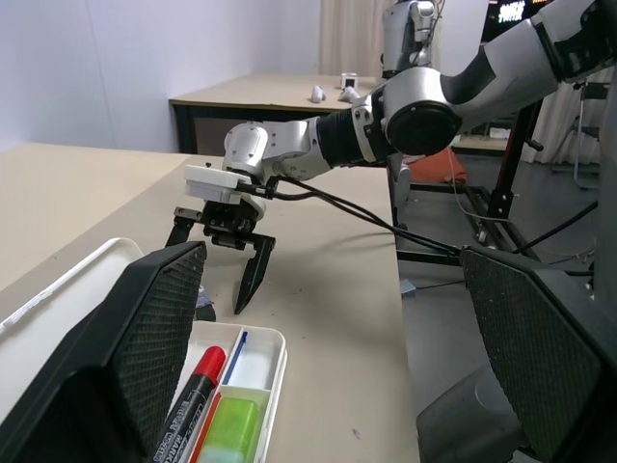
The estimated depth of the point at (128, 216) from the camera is 51 centimeters.
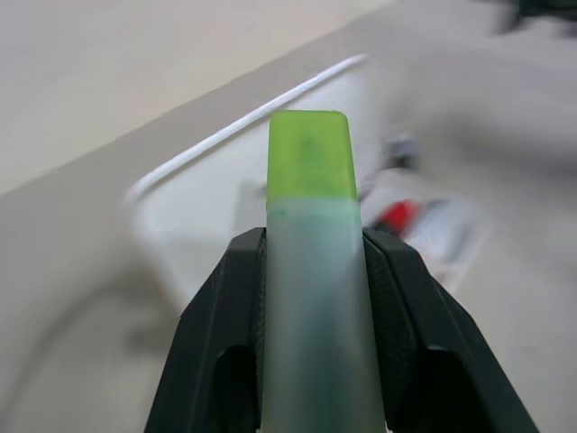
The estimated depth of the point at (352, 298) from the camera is 8 centimeters.
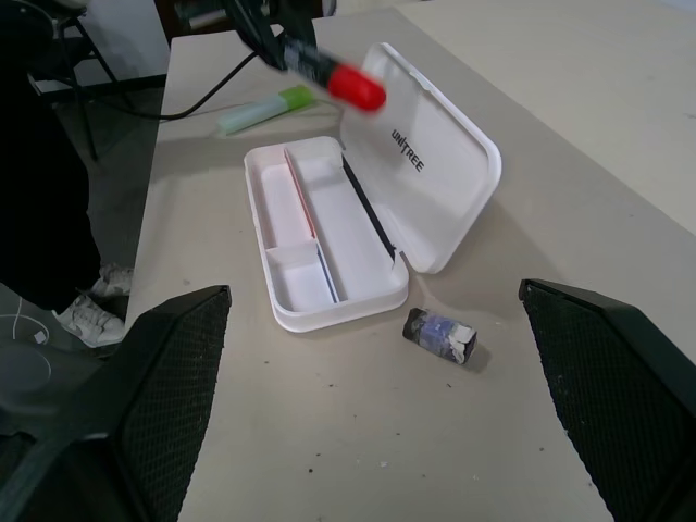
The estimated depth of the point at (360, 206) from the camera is 34 centimeters.
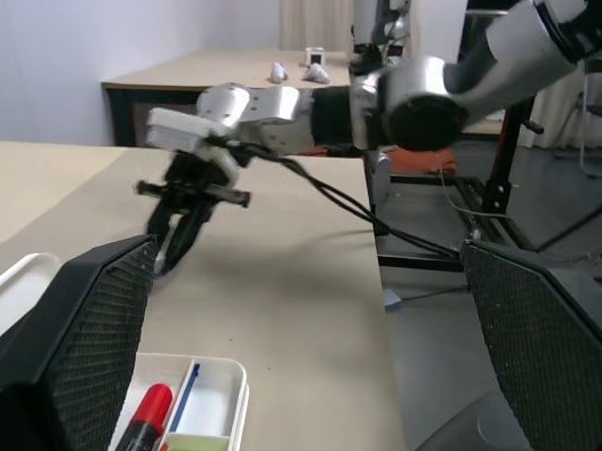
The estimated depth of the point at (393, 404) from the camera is 28 centimeters.
